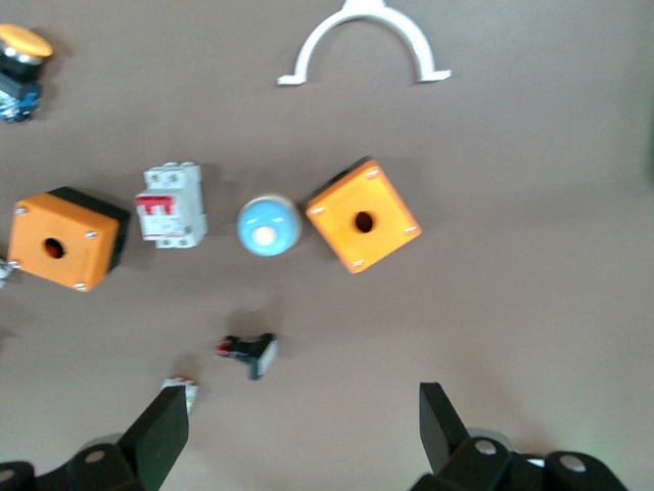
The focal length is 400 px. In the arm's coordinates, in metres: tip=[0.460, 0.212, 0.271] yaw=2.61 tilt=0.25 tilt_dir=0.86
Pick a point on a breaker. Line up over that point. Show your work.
Breaker: at (169, 207)
Where the gripper would land: (325, 229)
Offset right in the picture ≈ -0.137 m
Offset up in the picture ≈ 0.025 m
Picture right, in the arm's axes = (cos(yaw), sin(yaw)) = (cos(2.61), sin(2.61)) = (-0.862, 0.507)
Picture up, in the arm's axes = (-sin(yaw), cos(yaw)) = (-0.507, -0.862)
Move = offset right × picture right + offset up × picture up = -0.137 × (-0.862, 0.507) + 0.025 × (-0.507, -0.862) = (0.105, -0.091) m
Target = tip + move = (0.460, 0.212) + (0.105, -0.091) = (0.565, 0.121) m
Length of the move = √(0.105² + (-0.091)²) = 0.139 m
Lined up to begin with (within 0.02 m)? 0.139 ≥ 0.02, so no
